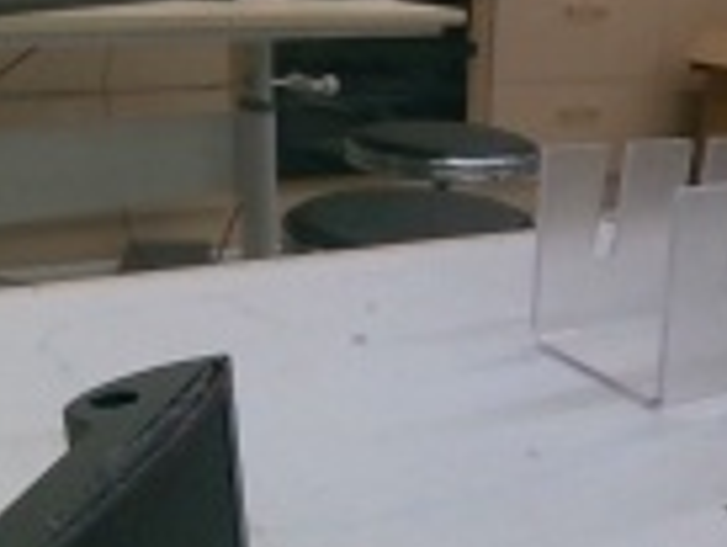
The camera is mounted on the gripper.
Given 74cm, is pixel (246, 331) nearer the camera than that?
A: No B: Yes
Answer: B
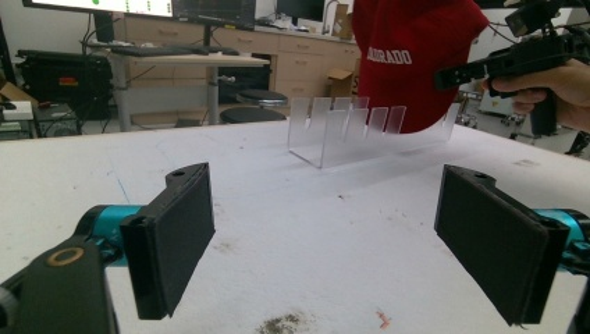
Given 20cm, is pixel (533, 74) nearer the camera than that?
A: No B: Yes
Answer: A
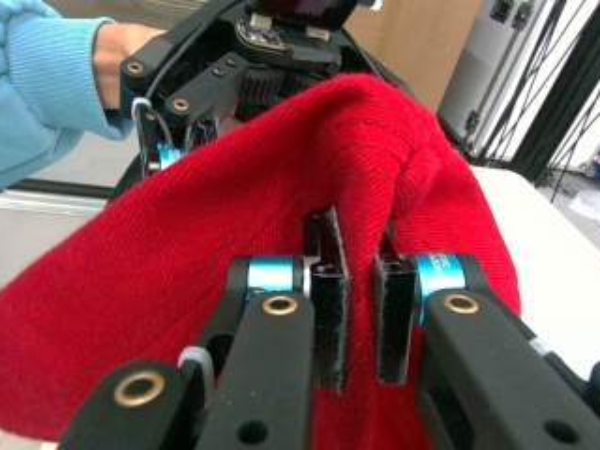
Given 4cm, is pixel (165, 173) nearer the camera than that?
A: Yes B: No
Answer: B
